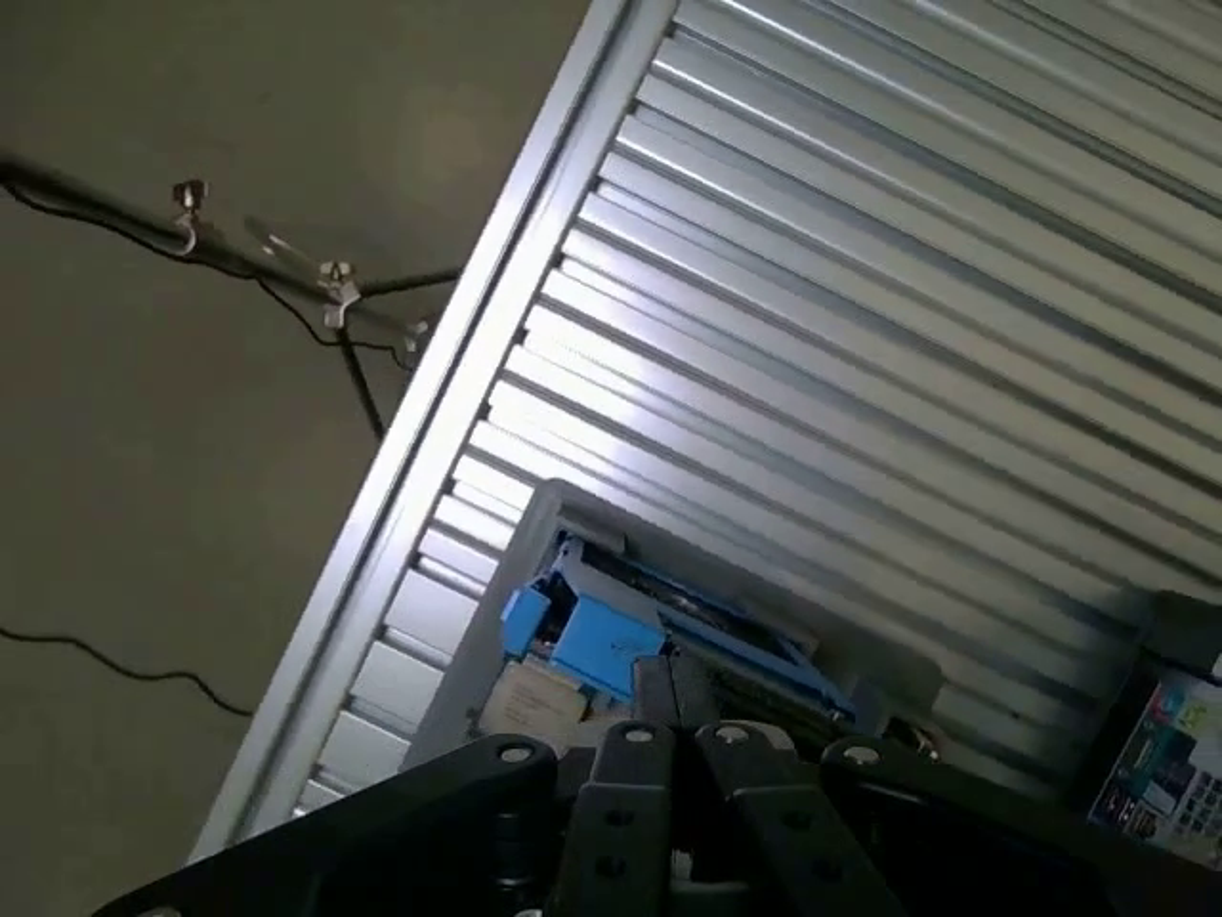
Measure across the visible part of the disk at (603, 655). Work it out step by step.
Actual size ≈ 2.2 cm
Edge pixels: (589, 685), (624, 613)
Size in the image = √((624 - 589)² + (685 - 613)²) = 80 px
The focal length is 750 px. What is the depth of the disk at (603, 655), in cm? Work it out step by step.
Distance from the camera = focal length × actual size / size in the image = 750 × 2.2 / 80 = 20.6 cm
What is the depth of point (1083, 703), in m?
0.37
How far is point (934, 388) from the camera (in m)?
0.36
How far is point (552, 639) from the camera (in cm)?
20.7
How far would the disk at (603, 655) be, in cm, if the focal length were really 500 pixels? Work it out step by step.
Distance from the camera = focal length × actual size / size in the image = 500 × 2.2 / 80 = 13.8 cm
